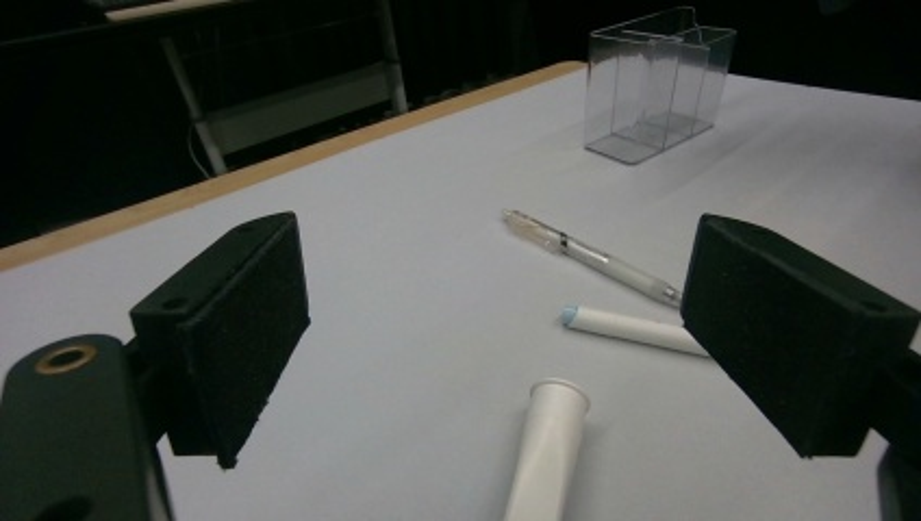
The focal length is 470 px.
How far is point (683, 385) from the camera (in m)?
0.227
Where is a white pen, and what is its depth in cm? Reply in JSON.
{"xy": [528, 229], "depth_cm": 33.9}
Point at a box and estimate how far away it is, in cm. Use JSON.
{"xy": [661, 57], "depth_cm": 37.2}
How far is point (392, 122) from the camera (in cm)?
60.1
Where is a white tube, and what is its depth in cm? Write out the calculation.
Position in the image: (550, 439)
Edges: (521, 447), (575, 458)
Apparent size = √((575 - 521)² + (458 - 447)²) = 55 px
Physical size ≈ 2.1 cm
Depth = focal length · physical size / apparent size = 470 · 2.1 / 55 = 17.9 cm
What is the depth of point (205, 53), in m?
1.709
